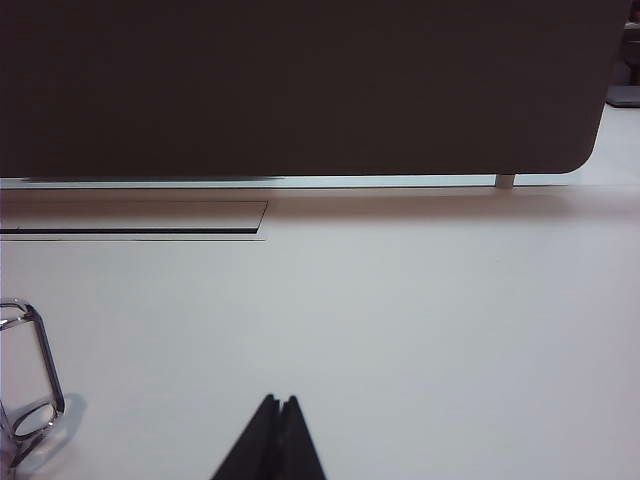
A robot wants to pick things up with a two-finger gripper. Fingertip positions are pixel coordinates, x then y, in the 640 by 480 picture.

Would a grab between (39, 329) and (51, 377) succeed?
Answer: Yes

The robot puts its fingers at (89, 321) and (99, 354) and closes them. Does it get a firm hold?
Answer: No

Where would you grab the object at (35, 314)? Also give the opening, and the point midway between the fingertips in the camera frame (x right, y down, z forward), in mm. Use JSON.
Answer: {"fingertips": [[14, 362], [72, 343]], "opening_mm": 29, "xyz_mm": [-159, 64, 258]}

